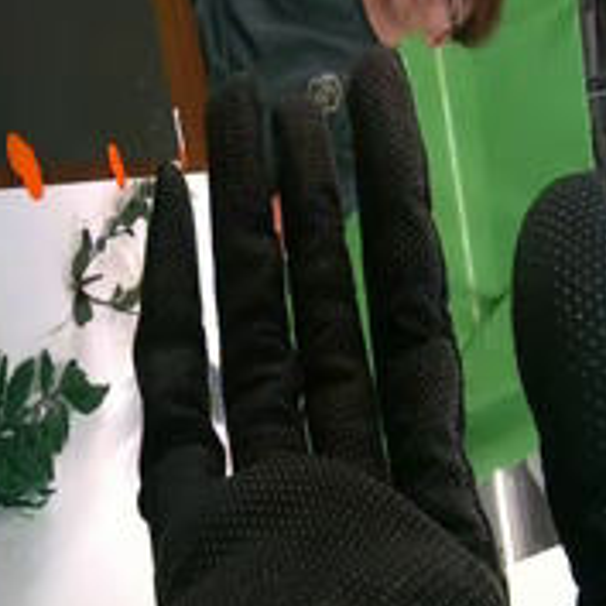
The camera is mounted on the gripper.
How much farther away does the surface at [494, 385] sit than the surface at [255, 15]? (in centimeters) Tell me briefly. I'd say 54.9 cm.
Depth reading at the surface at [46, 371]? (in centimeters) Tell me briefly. 19.9 cm, roughly.
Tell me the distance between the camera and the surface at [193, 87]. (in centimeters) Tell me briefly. 47.0 cm or so.
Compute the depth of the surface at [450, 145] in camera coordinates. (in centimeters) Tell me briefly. Roughly 136.1 cm.
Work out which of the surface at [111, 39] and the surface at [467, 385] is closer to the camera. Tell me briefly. Going with the surface at [111, 39].
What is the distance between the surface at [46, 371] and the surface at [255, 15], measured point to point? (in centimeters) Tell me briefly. That's roughly 74.7 cm.
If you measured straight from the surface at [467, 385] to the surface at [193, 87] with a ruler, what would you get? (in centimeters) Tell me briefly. About 123.3 cm, straight-line.
